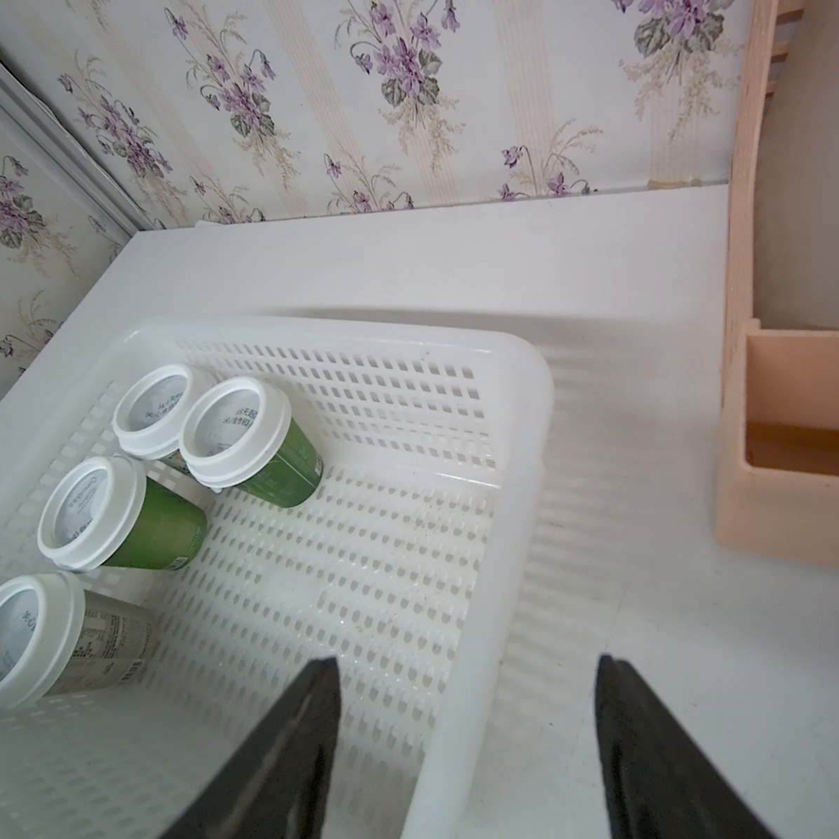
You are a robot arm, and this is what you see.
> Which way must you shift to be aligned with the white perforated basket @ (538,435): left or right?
right
